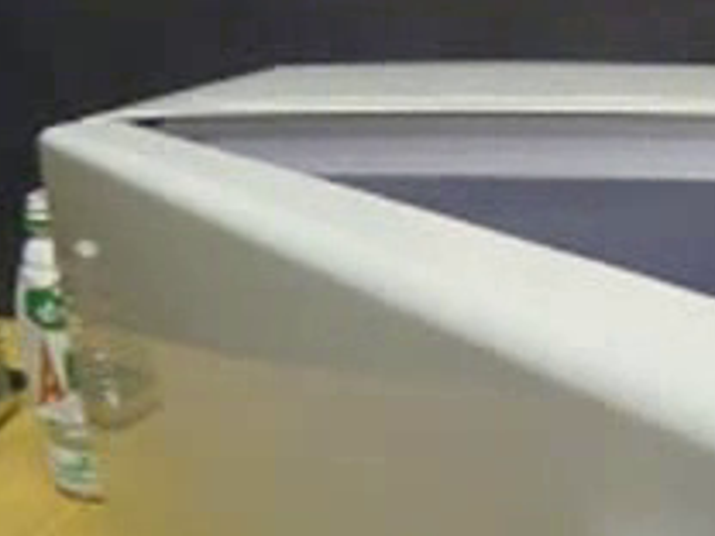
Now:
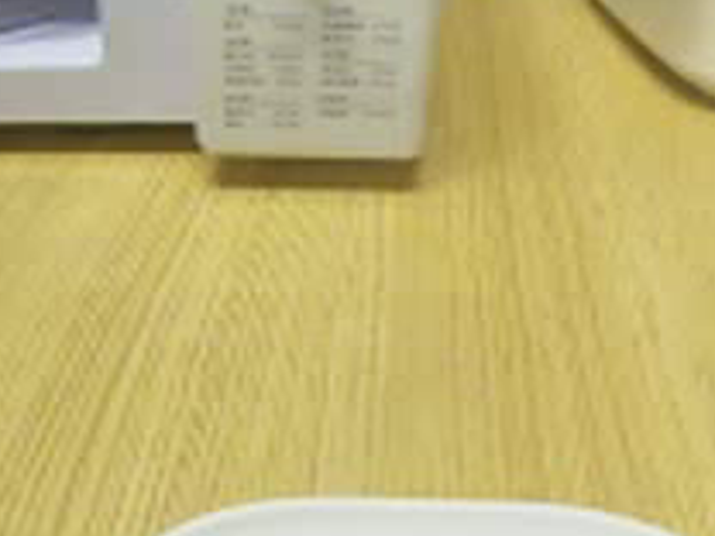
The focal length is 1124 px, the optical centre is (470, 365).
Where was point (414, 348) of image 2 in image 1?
out of view
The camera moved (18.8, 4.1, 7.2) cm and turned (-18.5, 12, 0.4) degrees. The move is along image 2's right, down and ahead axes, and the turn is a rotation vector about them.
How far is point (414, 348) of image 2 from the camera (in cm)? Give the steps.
In image 1: out of view, so can't triangulate
Estimated depth ≈ 31.0 cm
